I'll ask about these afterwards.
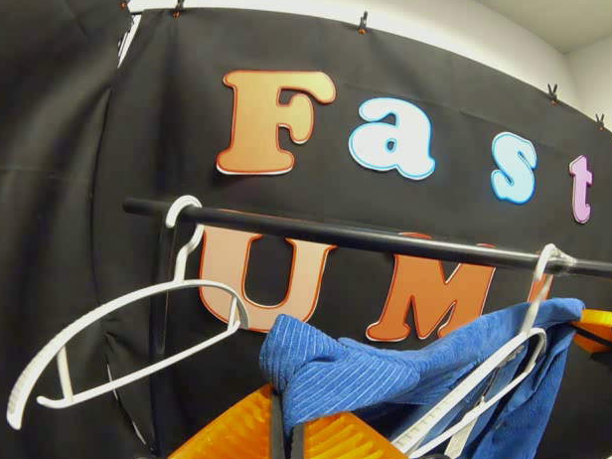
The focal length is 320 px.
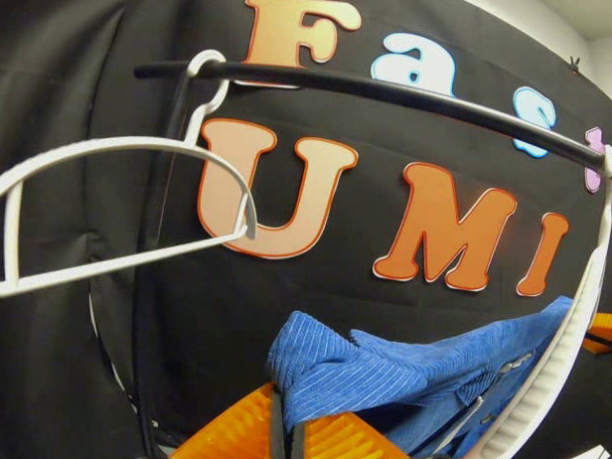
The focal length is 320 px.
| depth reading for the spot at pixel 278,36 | 595 millimeters |
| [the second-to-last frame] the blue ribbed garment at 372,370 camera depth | 124 millimeters |
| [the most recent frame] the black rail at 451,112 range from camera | 190 millimeters |
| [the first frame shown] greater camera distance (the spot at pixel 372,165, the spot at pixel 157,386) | the spot at pixel 372,165 |
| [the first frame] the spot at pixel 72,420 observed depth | 467 millimeters |
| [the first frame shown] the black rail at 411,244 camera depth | 238 millimeters |
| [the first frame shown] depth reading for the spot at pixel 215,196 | 696 millimeters |
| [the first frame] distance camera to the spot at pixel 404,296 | 737 millimeters |
